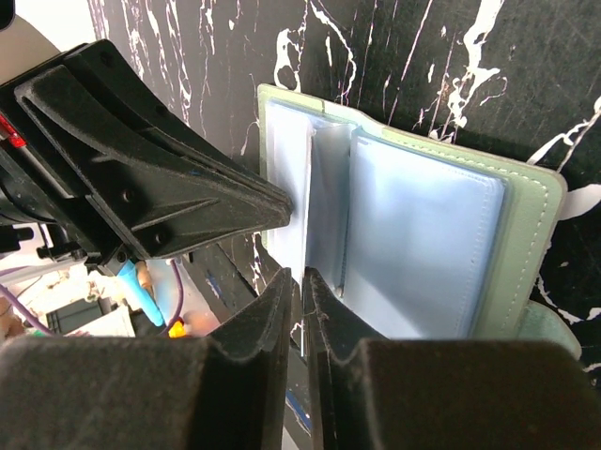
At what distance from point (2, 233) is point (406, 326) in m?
0.265

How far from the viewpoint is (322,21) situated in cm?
14.9

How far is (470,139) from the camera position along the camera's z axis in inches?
4.42

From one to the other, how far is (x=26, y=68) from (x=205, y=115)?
5.51 inches

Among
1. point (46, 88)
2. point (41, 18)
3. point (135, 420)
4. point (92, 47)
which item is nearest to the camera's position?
point (135, 420)

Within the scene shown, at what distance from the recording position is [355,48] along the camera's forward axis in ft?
0.457

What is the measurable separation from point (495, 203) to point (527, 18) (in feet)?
0.152

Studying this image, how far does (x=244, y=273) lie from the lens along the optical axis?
0.320m

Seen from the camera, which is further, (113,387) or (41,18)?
(41,18)

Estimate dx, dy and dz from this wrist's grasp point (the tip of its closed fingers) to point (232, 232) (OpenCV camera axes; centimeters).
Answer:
(-3.4, -1.8, 4.4)

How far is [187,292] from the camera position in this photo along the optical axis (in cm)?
56.5

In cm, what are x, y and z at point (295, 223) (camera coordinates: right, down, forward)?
(-0.3, -0.3, 18.7)

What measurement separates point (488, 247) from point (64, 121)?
161 mm

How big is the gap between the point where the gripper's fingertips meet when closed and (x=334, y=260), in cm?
2.8

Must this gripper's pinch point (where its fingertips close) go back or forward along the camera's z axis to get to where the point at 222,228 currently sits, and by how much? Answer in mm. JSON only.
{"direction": "forward", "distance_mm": 46}

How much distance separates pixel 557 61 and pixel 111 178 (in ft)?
0.571

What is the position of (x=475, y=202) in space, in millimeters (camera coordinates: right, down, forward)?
(49, -8, 103)

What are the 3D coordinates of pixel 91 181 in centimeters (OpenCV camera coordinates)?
(-9.4, -2.1, 16.4)

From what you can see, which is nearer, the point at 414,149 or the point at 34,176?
the point at 414,149

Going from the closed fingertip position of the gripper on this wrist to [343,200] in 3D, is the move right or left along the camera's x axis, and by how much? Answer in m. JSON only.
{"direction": "right", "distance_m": 0.020}

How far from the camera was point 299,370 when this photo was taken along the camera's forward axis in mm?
292

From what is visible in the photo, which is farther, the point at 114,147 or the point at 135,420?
the point at 114,147

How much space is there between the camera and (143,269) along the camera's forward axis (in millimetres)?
924

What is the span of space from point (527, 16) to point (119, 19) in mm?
460

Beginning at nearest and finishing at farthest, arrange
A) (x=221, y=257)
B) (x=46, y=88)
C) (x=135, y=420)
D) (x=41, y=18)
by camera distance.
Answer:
(x=135, y=420), (x=46, y=88), (x=221, y=257), (x=41, y=18)

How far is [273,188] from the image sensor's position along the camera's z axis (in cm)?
18.4

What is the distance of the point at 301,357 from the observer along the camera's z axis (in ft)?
0.920
